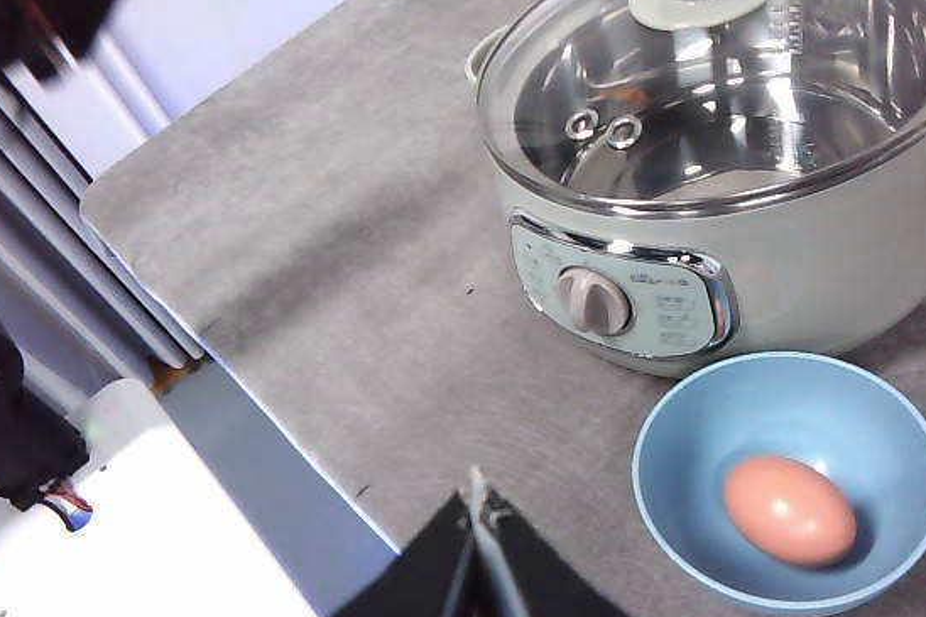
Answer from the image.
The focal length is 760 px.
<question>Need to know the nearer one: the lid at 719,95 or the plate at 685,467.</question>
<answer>The plate.</answer>
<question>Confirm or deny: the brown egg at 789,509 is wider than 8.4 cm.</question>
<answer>No.</answer>
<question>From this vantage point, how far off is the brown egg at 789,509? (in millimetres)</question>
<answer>329 mm.</answer>
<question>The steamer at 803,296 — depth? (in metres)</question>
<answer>0.340 m.</answer>
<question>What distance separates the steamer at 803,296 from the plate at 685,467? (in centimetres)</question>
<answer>9.6 cm.</answer>
